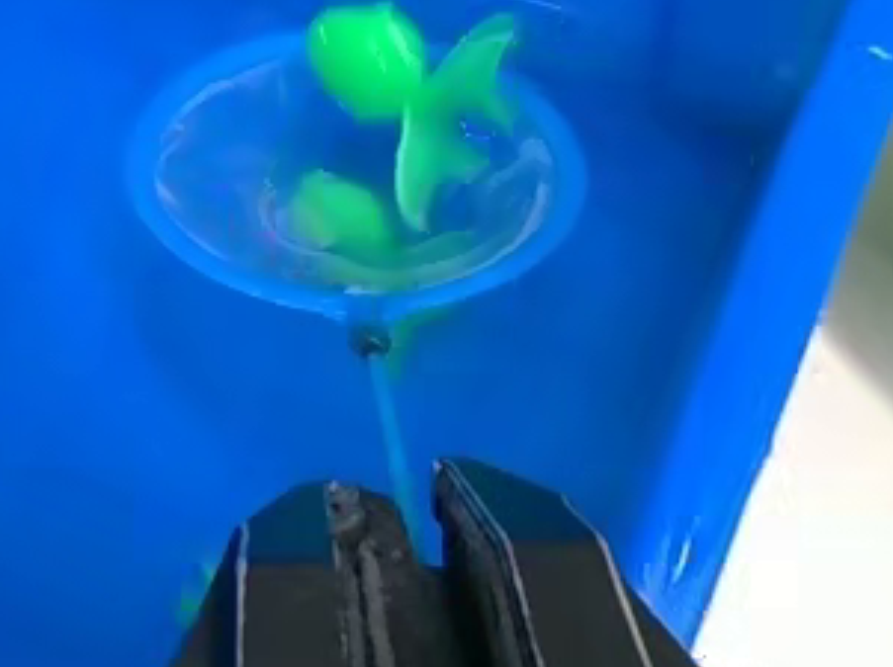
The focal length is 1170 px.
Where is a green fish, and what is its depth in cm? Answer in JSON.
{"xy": [401, 69], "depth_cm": 18.1}
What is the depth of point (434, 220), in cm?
18.7
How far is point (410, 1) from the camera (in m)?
0.22
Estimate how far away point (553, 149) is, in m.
0.19
